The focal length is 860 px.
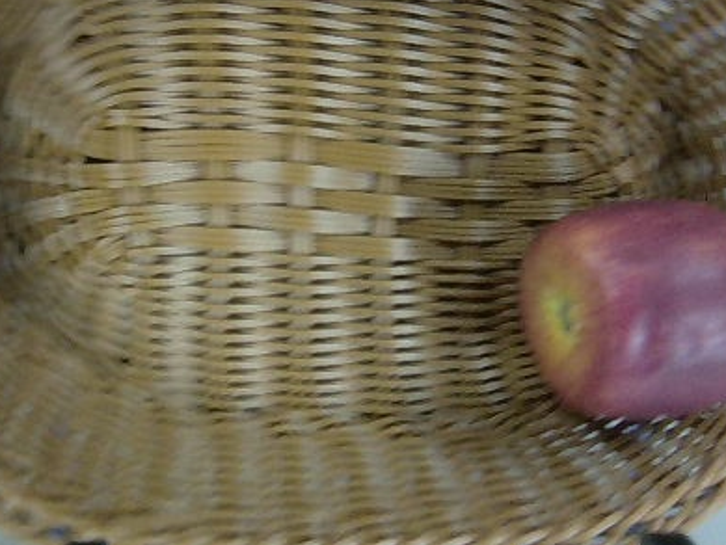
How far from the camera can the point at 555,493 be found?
0.322 m

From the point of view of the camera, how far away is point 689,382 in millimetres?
296

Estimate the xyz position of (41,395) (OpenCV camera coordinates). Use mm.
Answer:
(-113, 43, 299)

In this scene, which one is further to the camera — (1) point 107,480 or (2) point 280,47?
(2) point 280,47

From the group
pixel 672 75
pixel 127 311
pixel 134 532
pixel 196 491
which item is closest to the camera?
pixel 134 532

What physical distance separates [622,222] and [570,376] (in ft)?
0.187

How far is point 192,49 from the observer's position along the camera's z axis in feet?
0.997

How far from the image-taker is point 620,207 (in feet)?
1.007

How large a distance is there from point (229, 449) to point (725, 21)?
23.7 centimetres

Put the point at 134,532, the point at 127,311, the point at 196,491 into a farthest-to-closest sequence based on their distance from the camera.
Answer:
1. the point at 127,311
2. the point at 196,491
3. the point at 134,532

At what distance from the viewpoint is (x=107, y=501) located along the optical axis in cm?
27.7

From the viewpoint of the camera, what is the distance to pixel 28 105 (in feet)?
0.965

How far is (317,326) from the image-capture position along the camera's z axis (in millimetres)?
335

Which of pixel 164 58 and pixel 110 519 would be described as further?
pixel 164 58

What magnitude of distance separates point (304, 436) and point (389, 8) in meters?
0.164

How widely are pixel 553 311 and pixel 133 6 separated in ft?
0.601

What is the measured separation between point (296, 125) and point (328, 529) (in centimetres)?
14.3

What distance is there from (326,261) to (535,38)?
0.118 metres

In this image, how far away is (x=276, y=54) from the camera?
31.0 cm

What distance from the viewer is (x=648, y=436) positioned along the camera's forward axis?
33.6 cm

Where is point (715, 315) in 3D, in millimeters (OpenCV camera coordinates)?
(115, 14, 289)

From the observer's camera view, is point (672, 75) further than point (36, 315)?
Yes

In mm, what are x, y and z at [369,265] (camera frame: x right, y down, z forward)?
(2, -3, 333)
